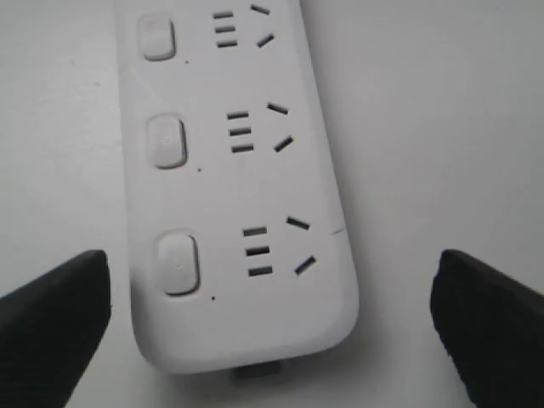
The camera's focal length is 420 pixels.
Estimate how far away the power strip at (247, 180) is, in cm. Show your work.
Actual span ≈ 6.5 cm
Edges: (127, 188), (334, 176)
Span in pixels = sqrt((334 - 127)^2 + (188 - 176)^2) = 207 px
Distance from the camera = focal length * actual span / span in pixels = 420 * 6.5 / 207 = 13.2 cm
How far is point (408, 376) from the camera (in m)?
0.150
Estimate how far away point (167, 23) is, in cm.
14.5
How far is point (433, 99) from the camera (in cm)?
17.7
